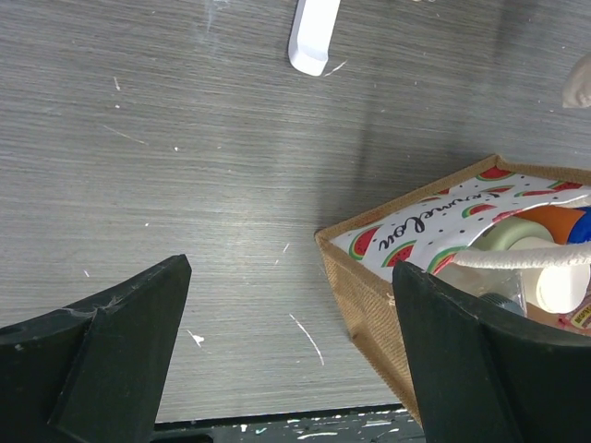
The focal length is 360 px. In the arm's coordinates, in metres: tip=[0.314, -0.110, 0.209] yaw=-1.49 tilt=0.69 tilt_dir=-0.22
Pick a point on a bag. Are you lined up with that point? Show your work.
Bag: pixel (357, 265)
Going straight down, the gripper lands at: (240, 194)
Offset right in the image ≈ 0.084 m
Offset up in the image ≈ -0.048 m
Image right, in the arm's axes = (cos(yaw), sin(yaw)) = (cos(-1.49), sin(-1.49)) = (0.081, -0.997)
Image up, in the arm's axes = (-sin(yaw), cos(yaw)) = (0.997, 0.081)
Move = offset right × image right + offset up × image up = 0.084 × (0.081, -0.997) + (-0.048) × (0.997, 0.081) = (-0.041, -0.088) m
Goal = tip + move = (0.314, -0.110) + (-0.041, -0.088) = (0.273, -0.198) m
Length of the move = √((-0.041)² + (-0.088)²) = 0.097 m
Lined up (within 0.02 m)? 0.097 ≥ 0.02, so no
